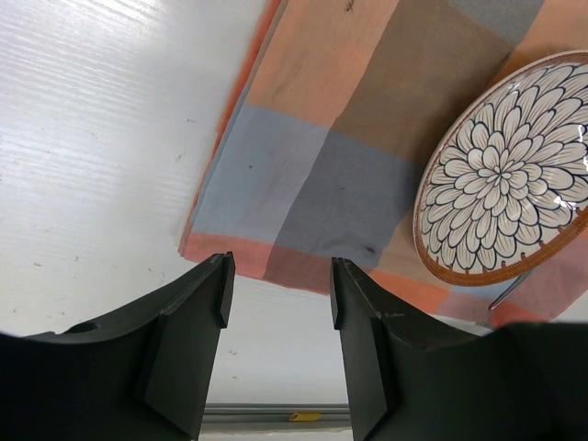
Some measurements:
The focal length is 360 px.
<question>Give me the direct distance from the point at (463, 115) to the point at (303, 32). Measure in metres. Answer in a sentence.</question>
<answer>It's about 0.118 metres.</answer>
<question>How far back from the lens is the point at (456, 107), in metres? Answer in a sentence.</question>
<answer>I'd estimate 0.267 metres.</answer>
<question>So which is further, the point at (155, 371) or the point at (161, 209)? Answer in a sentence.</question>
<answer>The point at (161, 209) lies farther out.</answer>
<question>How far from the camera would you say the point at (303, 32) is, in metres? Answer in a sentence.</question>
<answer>The depth is 0.213 metres.</answer>
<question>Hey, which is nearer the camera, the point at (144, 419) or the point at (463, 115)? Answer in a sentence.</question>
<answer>The point at (144, 419) sits closer.</answer>
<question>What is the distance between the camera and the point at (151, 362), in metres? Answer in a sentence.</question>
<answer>That's 0.075 metres.</answer>
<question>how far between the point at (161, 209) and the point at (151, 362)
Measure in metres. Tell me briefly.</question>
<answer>Straight line: 0.199 metres.</answer>
